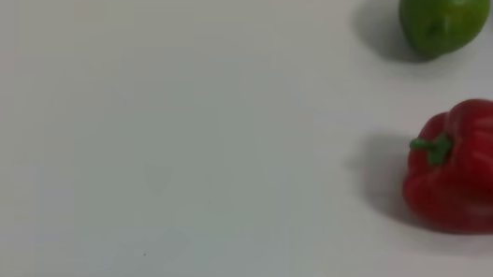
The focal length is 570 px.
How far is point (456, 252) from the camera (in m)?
0.401
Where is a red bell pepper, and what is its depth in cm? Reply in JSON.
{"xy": [448, 183], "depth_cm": 37.2}
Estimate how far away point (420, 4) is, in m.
0.429
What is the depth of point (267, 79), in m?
0.484
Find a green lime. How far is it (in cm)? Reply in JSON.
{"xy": [442, 19], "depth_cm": 41.9}
